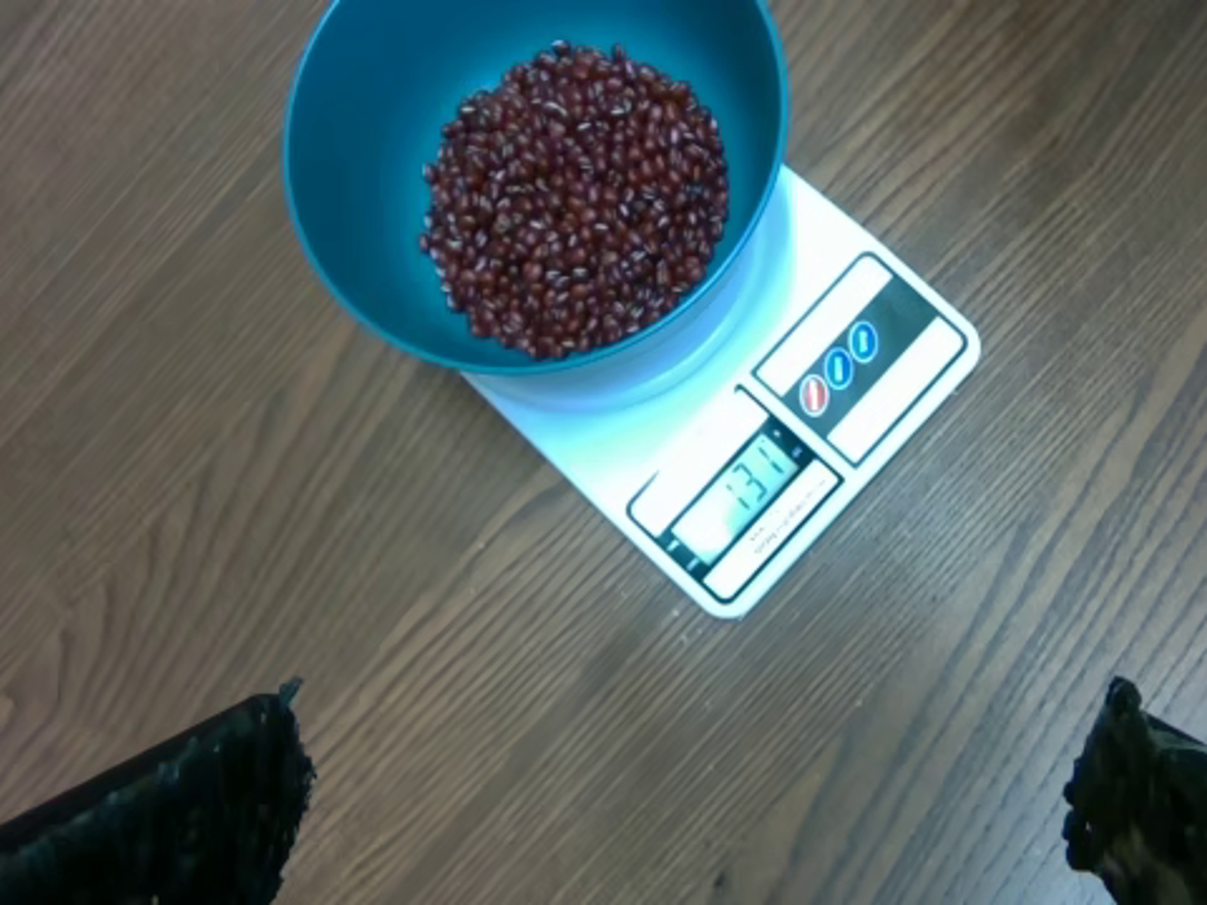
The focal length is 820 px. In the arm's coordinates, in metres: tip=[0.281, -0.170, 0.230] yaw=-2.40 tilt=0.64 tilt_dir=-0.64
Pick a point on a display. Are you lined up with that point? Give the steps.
Display: at (760, 473)
Spot straight below the gripper: (781, 639)
Offset right in the picture ≈ -0.007 m
Offset up in the picture ≈ 0.065 m
Picture right, in the arm's axes = (cos(yaw), sin(yaw)) = (cos(-2.40), sin(-2.40)) = (-0.737, -0.675)
Picture up, in the arm's axes = (-sin(yaw), cos(yaw)) = (0.675, -0.737)
Move = offset right × picture right + offset up × picture up = -0.007 × (-0.737, -0.675) + 0.065 × (0.675, -0.737) = (0.049, -0.043) m
Target = tip + move = (0.281, -0.170) + (0.049, -0.043) = (0.330, -0.213) m
Length of the move = √(0.049² + (-0.043)²) = 0.065 m
Lined up (within 0.02 m)? 0.065 ≥ 0.02, so no
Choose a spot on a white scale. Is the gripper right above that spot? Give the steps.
White scale: at (720, 431)
Spot straight below the gripper: (781, 639)
Offset right in the picture ≈ -0.023 m
Offset up in the picture ≈ 0.081 m
Picture right, in the arm's axes = (cos(yaw), sin(yaw)) = (cos(-2.40), sin(-2.40)) = (-0.737, -0.675)
Picture up, in the arm's axes = (-sin(yaw), cos(yaw)) = (0.675, -0.737)
Move = offset right × picture right + offset up × picture up = -0.023 × (-0.737, -0.675) + 0.081 × (0.675, -0.737) = (0.072, -0.044) m
Target = tip + move = (0.281, -0.170) + (0.072, -0.044) = (0.353, -0.214) m
Length of the move = √(0.072² + (-0.044)²) = 0.084 m
Lined up (within 0.02 m)? 0.084 ≥ 0.02, so no
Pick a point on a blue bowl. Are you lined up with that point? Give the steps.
Blue bowl: at (403, 54)
Spot straight below the gripper: (781, 639)
Offset right in the picture ≈ -0.135 m
Offset up in the picture ≈ 0.213 m
Picture right, in the arm's axes = (cos(yaw), sin(yaw)) = (cos(-2.40), sin(-2.40)) = (-0.737, -0.675)
Picture up, in the arm's axes = (-sin(yaw), cos(yaw)) = (0.675, -0.737)
Move = offset right × picture right + offset up × picture up = -0.135 × (-0.737, -0.675) + 0.213 × (0.675, -0.737) = (0.243, -0.066) m
Target = tip + move = (0.281, -0.170) + (0.243, -0.066) = (0.524, -0.236) m
Length of the move = √(0.243² + (-0.066)²) = 0.252 m
Lined up (within 0.02 m)? 0.252 ≥ 0.02, so no
